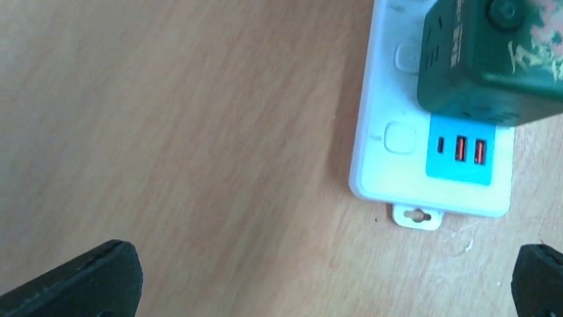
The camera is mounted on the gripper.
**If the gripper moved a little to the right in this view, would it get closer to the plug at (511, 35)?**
Yes.

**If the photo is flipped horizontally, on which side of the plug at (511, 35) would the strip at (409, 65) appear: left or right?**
Right.

